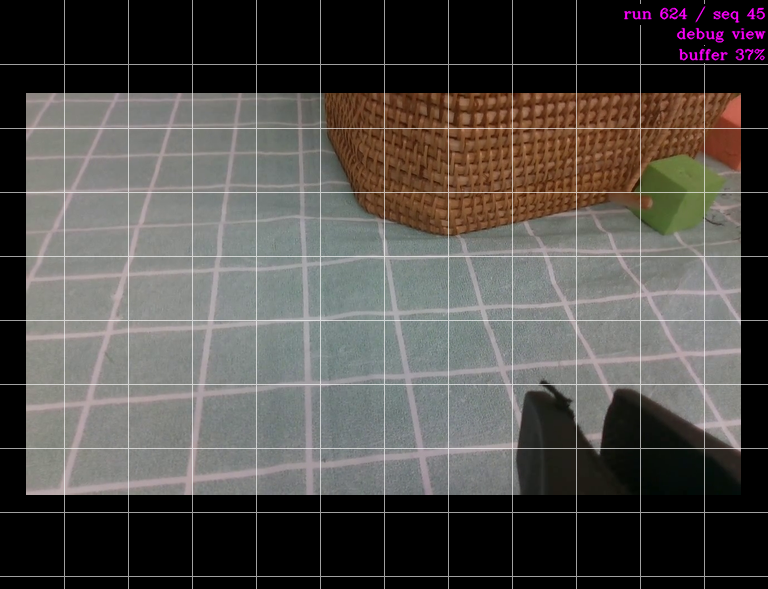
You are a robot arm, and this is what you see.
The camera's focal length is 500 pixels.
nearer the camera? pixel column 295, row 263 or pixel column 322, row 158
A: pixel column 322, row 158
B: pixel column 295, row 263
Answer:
B
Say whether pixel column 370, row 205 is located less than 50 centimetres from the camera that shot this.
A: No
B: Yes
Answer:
B
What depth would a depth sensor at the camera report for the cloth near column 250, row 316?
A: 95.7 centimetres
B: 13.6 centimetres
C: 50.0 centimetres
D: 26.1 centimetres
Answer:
D
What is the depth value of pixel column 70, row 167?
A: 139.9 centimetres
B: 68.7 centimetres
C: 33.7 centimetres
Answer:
C
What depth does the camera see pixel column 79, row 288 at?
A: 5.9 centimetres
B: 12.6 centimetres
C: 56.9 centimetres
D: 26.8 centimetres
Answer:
D
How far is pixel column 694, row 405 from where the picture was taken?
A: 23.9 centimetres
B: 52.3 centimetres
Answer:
A
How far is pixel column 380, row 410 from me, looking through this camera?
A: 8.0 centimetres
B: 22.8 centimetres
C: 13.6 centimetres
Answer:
B
